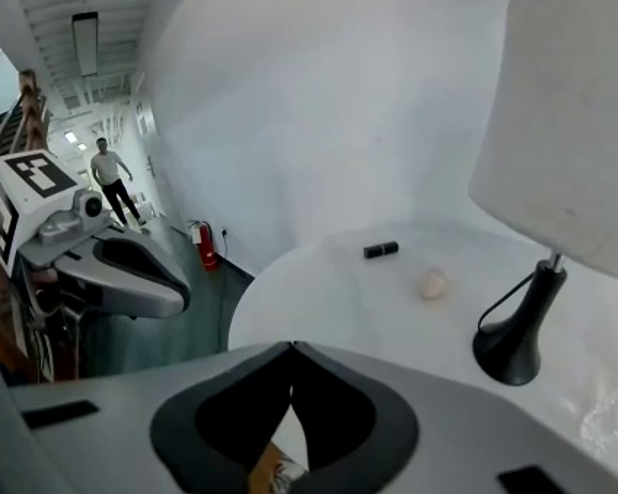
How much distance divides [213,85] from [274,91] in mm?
582

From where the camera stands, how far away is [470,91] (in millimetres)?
371

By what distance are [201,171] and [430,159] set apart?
1650 millimetres

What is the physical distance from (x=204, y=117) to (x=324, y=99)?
3.380 feet

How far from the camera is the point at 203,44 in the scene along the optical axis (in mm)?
923

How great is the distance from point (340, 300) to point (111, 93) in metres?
5.129

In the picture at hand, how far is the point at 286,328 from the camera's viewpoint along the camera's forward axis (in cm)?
33.9

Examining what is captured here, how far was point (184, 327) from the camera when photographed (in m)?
1.433

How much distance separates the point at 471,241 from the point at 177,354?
162.3 centimetres

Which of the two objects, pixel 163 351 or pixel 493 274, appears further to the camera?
pixel 163 351

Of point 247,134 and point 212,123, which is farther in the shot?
point 212,123

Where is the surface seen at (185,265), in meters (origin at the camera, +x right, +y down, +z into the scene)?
(-1.339, 0.218, 2.203)

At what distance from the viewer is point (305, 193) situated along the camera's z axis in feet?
2.958

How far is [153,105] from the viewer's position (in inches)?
76.00

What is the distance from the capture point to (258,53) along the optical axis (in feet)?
2.350

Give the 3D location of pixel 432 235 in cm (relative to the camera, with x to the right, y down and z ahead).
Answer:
(31.2, -2.7, 52.1)

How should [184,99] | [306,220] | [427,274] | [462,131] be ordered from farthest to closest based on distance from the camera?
[184,99] → [306,220] → [462,131] → [427,274]

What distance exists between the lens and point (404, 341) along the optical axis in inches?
11.38

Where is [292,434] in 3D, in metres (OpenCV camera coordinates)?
(-0.016, 0.206, 0.201)

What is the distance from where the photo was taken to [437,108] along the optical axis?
0.439m

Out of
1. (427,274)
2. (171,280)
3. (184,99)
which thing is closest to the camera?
(171,280)

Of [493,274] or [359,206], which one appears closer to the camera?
[493,274]

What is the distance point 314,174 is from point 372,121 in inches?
12.24
